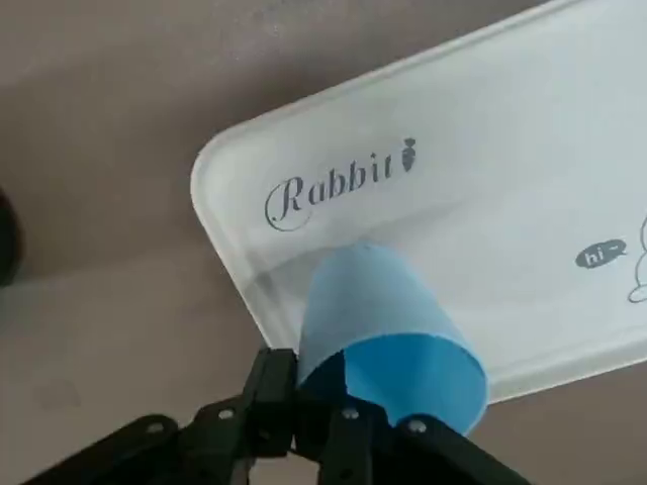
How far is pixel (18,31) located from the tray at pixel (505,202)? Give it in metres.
0.249 m
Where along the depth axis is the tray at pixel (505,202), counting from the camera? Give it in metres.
0.212 m
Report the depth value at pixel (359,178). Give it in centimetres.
20.5 cm
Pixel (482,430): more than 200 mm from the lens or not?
Yes
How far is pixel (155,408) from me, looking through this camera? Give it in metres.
0.270 m
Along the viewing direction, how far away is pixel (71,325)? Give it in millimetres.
241 mm
